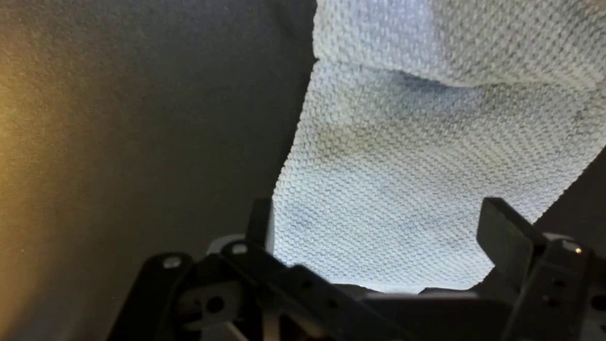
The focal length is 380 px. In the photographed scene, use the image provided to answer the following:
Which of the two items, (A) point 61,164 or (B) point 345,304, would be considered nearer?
(B) point 345,304

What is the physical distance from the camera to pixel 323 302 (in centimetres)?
8.5

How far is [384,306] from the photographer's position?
3.69 inches

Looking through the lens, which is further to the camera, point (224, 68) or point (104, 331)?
point (104, 331)

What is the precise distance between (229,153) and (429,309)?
0.607 feet

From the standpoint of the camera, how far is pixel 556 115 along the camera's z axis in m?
0.21

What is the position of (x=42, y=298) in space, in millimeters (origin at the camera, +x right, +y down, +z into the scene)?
(-256, 126, 375)

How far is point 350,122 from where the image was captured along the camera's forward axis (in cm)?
21.3

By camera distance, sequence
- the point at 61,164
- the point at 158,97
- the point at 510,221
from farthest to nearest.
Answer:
the point at 61,164, the point at 158,97, the point at 510,221

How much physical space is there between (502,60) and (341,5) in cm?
8.1

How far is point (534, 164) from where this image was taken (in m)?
0.22

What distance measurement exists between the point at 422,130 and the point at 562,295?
13.9cm

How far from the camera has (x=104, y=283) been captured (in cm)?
35.5

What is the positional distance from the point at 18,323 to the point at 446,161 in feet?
1.51

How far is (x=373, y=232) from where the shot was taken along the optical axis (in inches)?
10.35

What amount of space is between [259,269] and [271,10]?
0.14 meters

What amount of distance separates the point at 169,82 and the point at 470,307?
0.637ft

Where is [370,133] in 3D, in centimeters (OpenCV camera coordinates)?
(3.9, -2.1, 21.7)

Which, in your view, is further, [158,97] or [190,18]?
[158,97]

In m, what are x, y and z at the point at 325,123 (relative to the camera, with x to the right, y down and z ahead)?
(0.013, -0.027, 0.216)

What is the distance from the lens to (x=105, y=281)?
35.4cm

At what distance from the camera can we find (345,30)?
0.591ft

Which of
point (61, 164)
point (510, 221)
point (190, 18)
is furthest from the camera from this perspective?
point (61, 164)
